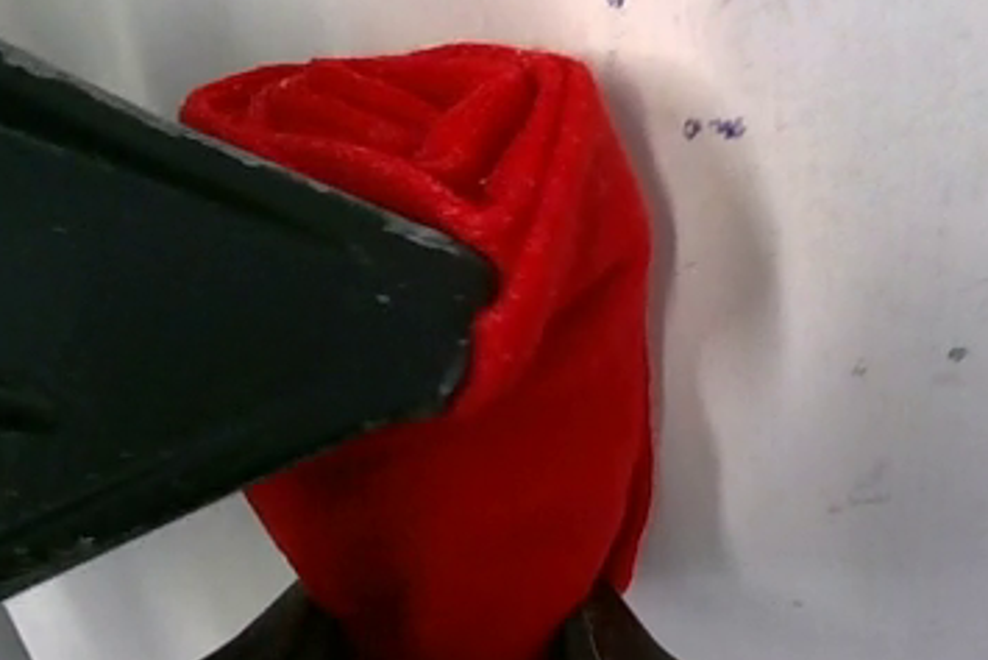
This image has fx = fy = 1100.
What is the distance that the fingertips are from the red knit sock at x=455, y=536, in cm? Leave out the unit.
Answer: 3.9
